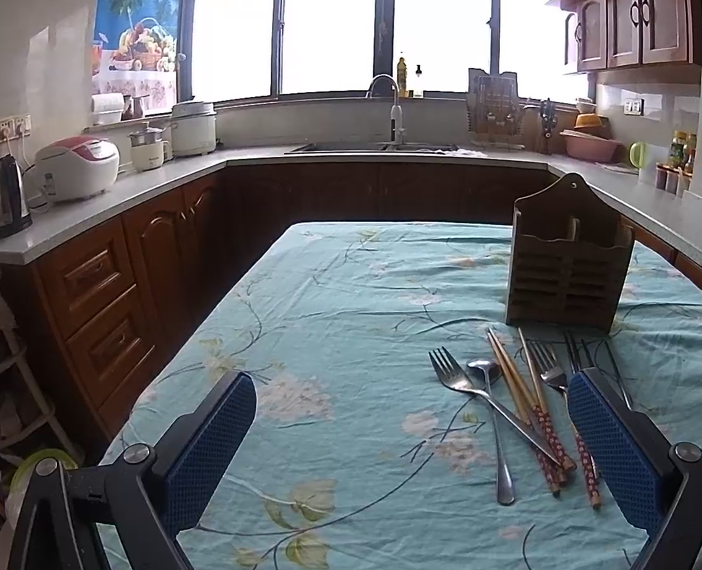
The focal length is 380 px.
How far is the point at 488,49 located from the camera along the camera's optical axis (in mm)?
1927

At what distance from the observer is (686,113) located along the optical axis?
1087 mm

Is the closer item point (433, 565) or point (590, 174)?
point (433, 565)

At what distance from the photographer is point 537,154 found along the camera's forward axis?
1.781 m

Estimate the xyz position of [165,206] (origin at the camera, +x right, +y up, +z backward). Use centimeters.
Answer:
(-74.0, 29.4, -136.6)

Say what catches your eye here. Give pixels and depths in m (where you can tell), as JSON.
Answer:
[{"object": "rice cooker", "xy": [75, 168]}, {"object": "kettle", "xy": [7, 199]}, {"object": "wooden utensil holder", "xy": [567, 273], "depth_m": 0.431}, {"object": "fork", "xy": [456, 378], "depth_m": 0.399}, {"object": "teal floral tablecloth", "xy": [344, 310], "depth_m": 0.539}]

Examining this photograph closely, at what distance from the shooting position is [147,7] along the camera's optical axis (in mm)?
1714

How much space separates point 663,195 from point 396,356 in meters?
1.245

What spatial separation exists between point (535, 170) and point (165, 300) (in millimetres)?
1668

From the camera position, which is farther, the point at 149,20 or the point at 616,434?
the point at 149,20

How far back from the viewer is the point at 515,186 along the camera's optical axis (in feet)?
5.128

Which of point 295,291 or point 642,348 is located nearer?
point 642,348

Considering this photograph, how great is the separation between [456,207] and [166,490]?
1717 mm

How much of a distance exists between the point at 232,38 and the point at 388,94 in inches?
47.78

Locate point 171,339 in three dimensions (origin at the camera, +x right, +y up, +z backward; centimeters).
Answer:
(-75.1, -23.0, -145.9)

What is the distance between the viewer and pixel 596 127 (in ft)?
5.784

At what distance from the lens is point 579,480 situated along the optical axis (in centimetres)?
24.9

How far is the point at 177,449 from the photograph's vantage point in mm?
76
